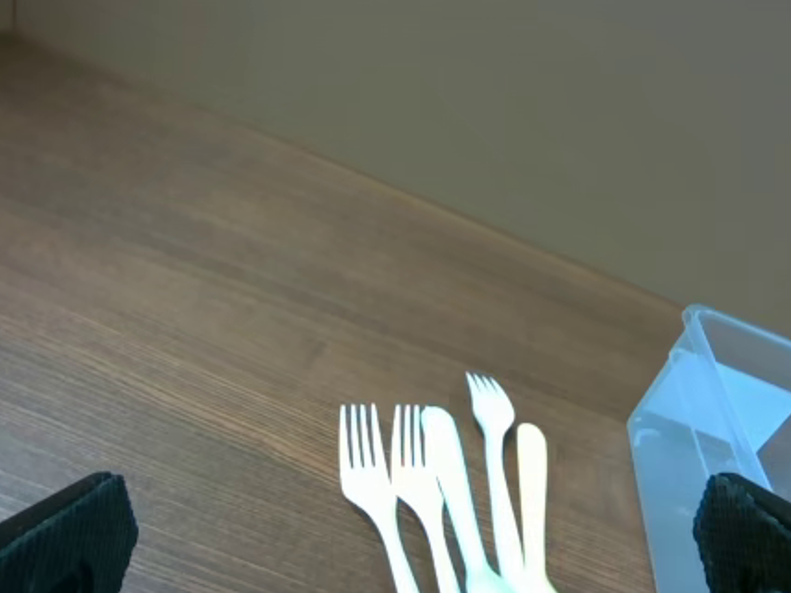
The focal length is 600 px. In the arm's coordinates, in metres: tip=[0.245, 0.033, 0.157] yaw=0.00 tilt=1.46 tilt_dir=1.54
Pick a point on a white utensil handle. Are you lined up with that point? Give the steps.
White utensil handle: at (533, 444)
Where the gripper would land if lowered straight down: below the image
Error right in the image ≈ 0.132 m
Error up in the image ≈ 0.197 m
Image right, in the arm's axes = (cos(yaw), sin(yaw)) = (cos(0.00), sin(0.00)) = (1.000, 0.000)
Image up, in the arm's axes = (-sin(yaw), cos(yaw)) = (0.000, 1.000)
Move = error right · image right + error up · image up = 0.132 · (1.000, 0.000) + 0.197 · (0.000, 1.000) = (0.132, 0.197) m
New position = tip + move = (0.245, 0.033) + (0.132, 0.197) = (0.377, 0.230) m
Distance to move = √(0.132² + 0.197²) = 0.237 m
Lined up (within 0.02 m)? 0.237 ≥ 0.02, so no
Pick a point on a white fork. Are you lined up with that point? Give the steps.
White fork: at (368, 490)
Where the gripper would land if lowered straight down: below the image
Error right in the image ≈ 0.033 m
Error up in the image ≈ 0.138 m
Image right, in the arm's axes = (cos(yaw), sin(yaw)) = (cos(0.00), sin(0.00)) = (1.000, 0.000)
Image up, in the arm's axes = (-sin(yaw), cos(yaw)) = (0.000, 1.000)
Move = error right · image right + error up · image up = 0.033 · (1.000, 0.000) + 0.138 · (0.000, 1.000) = (0.033, 0.138) m
New position = tip + move = (0.245, 0.033) + (0.033, 0.138) = (0.278, 0.171) m
Distance to move = √(0.033² + 0.138²) = 0.142 m
Lined up (within 0.02 m)? 0.142 ≥ 0.02, so no
